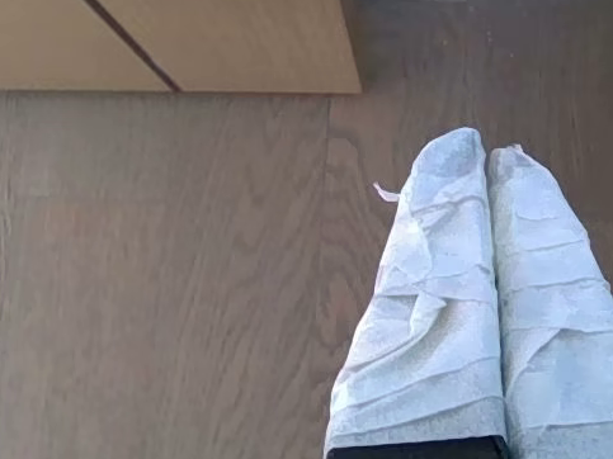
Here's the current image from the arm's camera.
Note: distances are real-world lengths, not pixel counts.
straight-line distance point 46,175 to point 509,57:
43.0 cm
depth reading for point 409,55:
75.2 cm
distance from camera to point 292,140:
75.2 cm
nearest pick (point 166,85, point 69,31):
point 69,31
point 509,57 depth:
74.0 cm
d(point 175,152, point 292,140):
10.5 cm
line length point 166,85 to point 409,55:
21.8 cm
